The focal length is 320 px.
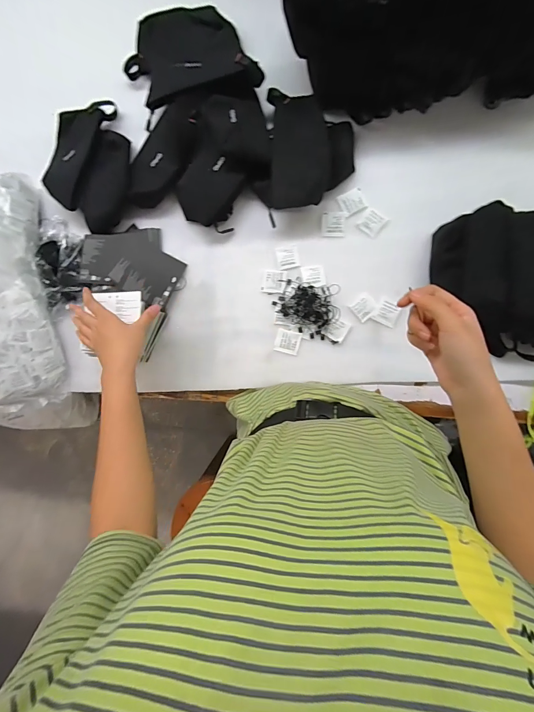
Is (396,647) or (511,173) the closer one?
(396,647)

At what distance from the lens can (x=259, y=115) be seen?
1.811 feet

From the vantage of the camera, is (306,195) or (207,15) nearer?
(306,195)

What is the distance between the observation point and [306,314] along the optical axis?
0.552 metres

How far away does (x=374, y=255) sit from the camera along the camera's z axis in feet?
1.788

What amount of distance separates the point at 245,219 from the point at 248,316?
0.573 ft

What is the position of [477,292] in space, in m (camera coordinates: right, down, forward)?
(0.307, -0.092, 0.471)

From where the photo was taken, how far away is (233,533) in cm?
22.1

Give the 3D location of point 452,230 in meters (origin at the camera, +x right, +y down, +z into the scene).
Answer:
(0.286, -0.193, 0.498)

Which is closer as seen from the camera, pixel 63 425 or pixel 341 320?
pixel 341 320

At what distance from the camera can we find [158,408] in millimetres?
1386

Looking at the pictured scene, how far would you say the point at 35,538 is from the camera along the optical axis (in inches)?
60.84

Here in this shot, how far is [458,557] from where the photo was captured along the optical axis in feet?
0.639

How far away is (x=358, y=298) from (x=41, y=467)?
170.9cm

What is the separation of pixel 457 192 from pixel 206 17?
533 millimetres

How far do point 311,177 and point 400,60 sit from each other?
0.759 feet

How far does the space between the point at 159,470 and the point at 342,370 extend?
1119mm

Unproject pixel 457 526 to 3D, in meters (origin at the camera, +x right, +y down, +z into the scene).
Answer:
(0.127, 0.114, 0.216)

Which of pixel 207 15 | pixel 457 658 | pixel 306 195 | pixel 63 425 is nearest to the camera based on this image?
pixel 457 658

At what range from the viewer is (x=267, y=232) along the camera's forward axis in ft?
1.868

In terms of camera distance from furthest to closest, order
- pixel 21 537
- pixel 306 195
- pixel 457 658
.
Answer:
pixel 21 537 → pixel 306 195 → pixel 457 658

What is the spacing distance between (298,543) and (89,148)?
73.5cm

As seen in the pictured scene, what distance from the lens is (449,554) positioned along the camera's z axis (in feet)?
0.645
